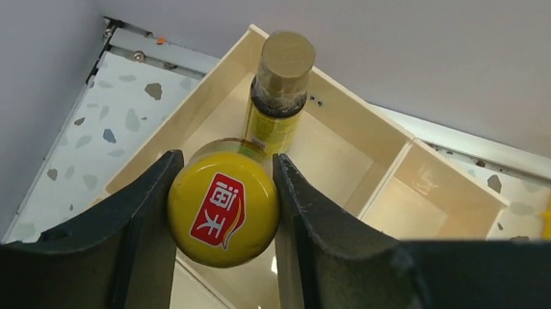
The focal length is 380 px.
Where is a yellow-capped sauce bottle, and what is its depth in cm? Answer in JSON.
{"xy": [277, 96], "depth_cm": 21.5}
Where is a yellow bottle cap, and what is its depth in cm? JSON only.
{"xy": [222, 197], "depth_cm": 10.6}
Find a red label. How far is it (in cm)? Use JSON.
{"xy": [220, 218], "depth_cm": 10.5}
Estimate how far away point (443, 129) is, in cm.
36.5
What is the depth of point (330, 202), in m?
0.095
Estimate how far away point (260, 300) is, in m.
0.290
